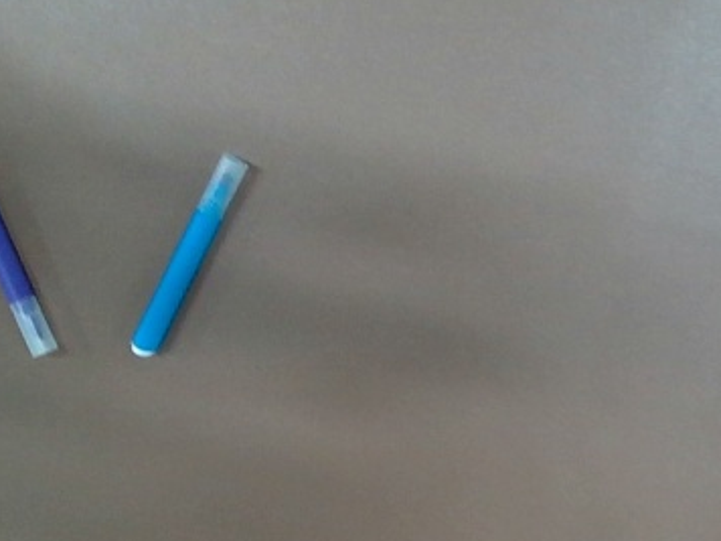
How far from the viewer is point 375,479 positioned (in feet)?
1.504

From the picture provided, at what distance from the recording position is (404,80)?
416mm

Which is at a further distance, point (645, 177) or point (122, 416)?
point (122, 416)

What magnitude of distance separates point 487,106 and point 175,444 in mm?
278

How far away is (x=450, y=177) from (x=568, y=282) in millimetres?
83

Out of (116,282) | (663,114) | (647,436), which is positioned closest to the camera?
(663,114)

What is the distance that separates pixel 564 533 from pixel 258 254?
237mm

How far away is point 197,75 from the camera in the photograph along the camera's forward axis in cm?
45.0

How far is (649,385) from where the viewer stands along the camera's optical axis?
0.402 meters

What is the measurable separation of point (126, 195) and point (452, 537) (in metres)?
0.276

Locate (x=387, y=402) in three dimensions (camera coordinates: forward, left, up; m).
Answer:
(0.449, -0.016, -0.076)

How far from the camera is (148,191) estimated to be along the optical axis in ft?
1.545

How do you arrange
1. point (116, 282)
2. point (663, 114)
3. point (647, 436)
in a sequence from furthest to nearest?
1. point (116, 282)
2. point (647, 436)
3. point (663, 114)

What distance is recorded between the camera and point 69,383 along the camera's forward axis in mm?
510

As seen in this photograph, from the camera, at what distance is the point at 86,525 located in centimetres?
52.6

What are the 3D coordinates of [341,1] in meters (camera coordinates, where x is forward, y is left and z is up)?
(0.420, 0.009, 0.139)

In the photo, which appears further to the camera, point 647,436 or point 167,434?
point 167,434

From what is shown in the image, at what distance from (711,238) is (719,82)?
7.6cm

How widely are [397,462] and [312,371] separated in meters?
0.073

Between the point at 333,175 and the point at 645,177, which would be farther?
the point at 333,175

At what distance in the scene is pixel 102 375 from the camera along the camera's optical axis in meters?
0.502

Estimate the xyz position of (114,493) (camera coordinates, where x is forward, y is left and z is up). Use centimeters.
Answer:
(51.5, 15.8, -14.4)

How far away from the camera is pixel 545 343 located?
416 millimetres
